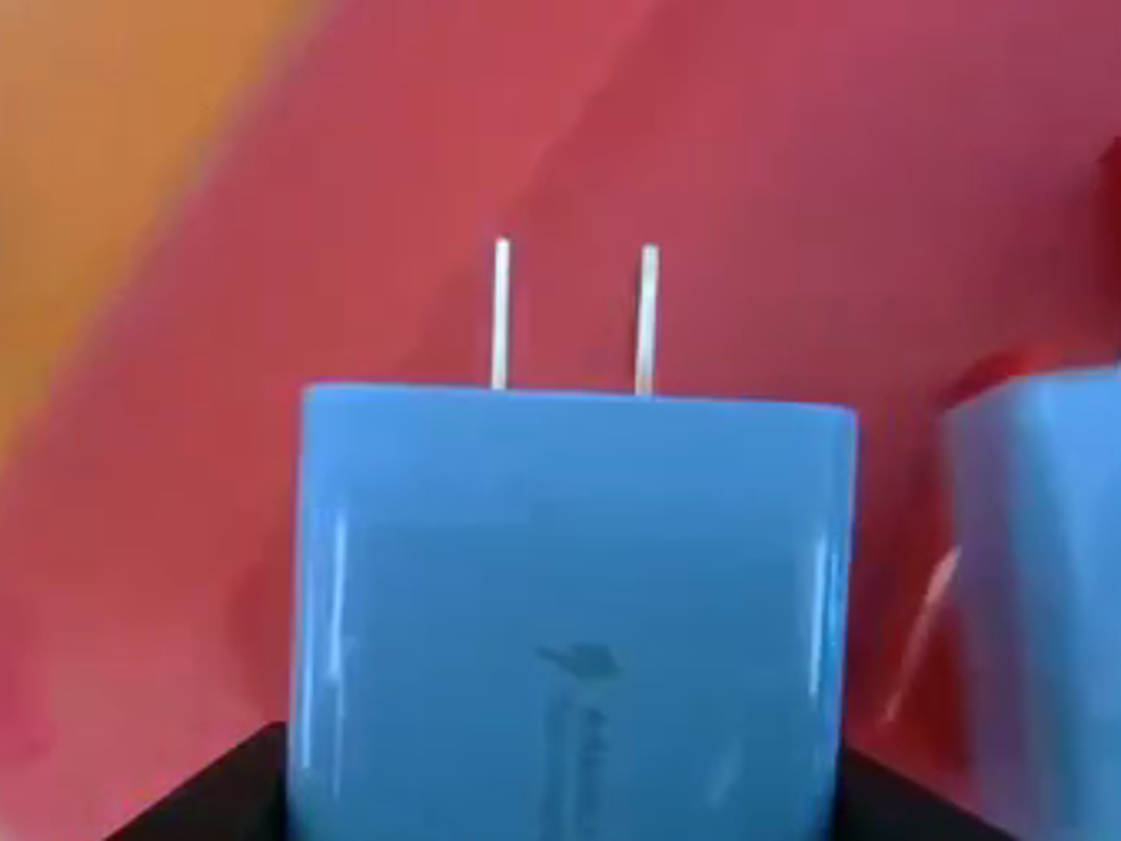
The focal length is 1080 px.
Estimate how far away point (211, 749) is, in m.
0.176
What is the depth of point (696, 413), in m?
0.085
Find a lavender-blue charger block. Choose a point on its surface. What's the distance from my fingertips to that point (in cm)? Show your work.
Where the fingertips would meet: at (532, 773), depth ≈ 11.0 cm
Lavender-blue charger block: at (563, 726), depth ≈ 8.5 cm
Forward = object depth − fingertip depth = 8.5 − 11.0 = -2.5 cm
Right of the fingertips ≈ 0.0 cm
Down from the fingertips ≈ -0.8 cm
Total distance = √(forward² + right² + down²) = √((-2.5)² + 0.0² + (-0.8)²) = 2.6 cm
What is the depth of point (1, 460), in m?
0.185
